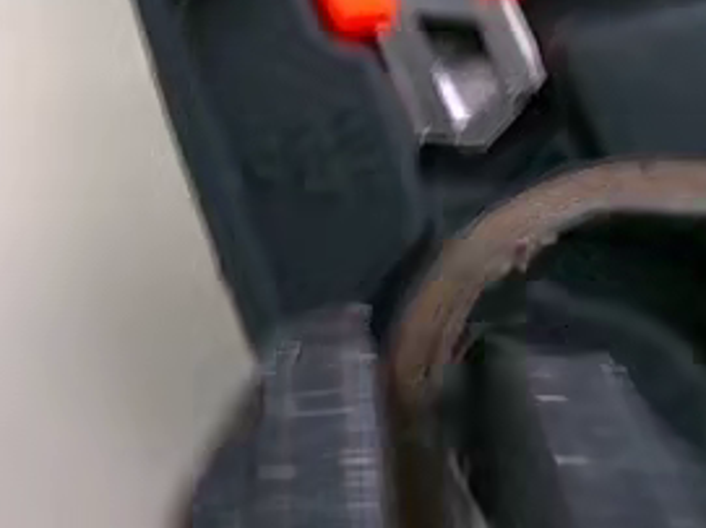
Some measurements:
**Question:** Say the depth of the surface at (702, 42). I need it in cm.
**Answer:** 13.2

**Question:** The surface at (121, 386) is less than 7.2 centimeters from camera, true?
**Answer:** No.

**Question:** how much farther is the surface at (704, 303) compared to the surface at (428, 477)
I need it in cm.
**Answer:** 2.2

**Question:** Work out how far the surface at (339, 61) is from the camera's viewpoint. I need it in cm.
**Answer:** 12.8

**Question:** depth of the surface at (204, 414)
I need it in cm.
**Answer:** 13.7

**Question:** Estimate how far from the lens the surface at (397, 287) is. I need it in cm.
**Answer:** 12.0

**Question:** From the surface at (397, 287), how far is the surface at (702, 42) in cm?
**Answer:** 5.1

**Question:** How far apart are the surface at (121, 386) and the surface at (339, 61) in real space, point to point in cm?
**Answer:** 5.2

